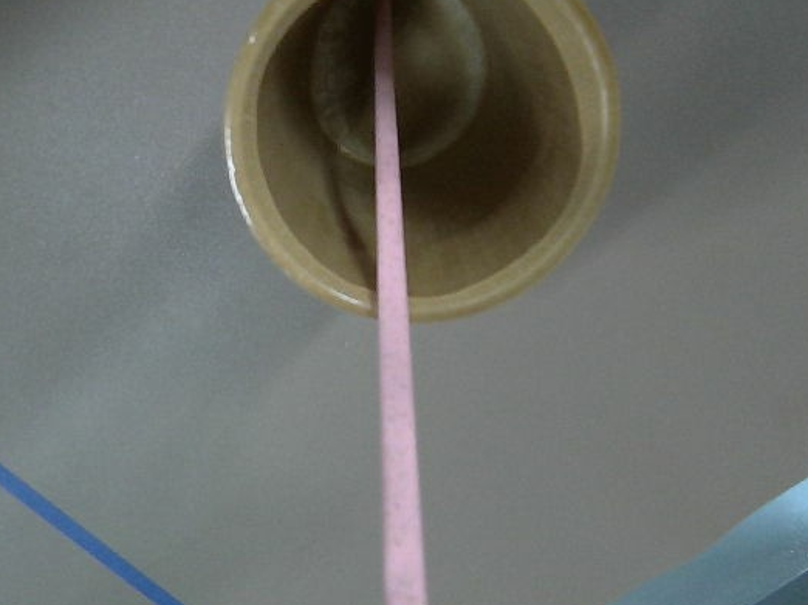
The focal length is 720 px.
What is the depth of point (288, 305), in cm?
29.7
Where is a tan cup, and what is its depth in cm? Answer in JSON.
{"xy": [503, 62], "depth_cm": 21.6}
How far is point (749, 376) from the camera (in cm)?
30.0
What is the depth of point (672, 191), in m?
0.274
